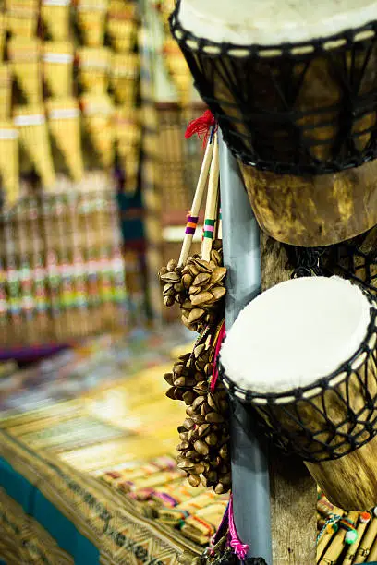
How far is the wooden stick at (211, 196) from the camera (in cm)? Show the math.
Opposite edges: (216, 134), (204, 260)
True span ≈ 13.4 cm
Span in pixels = √((216 - 204)² + (260 - 134)²) = 127 px
Focal length ≈ 1380 px
Distance = focal length × true span / span in pixels = 1380 × 13.4 / 127 = 145.6 cm
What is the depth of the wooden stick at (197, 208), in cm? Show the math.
Opposite edges: (212, 136), (182, 265)
True span ≈ 14.1 cm
Span in pixels = √((212 - 182)² + (265 - 136)²) = 132 px
Distance = focal length × true span / span in pixels = 1380 × 14.1 / 132 = 147.4 cm
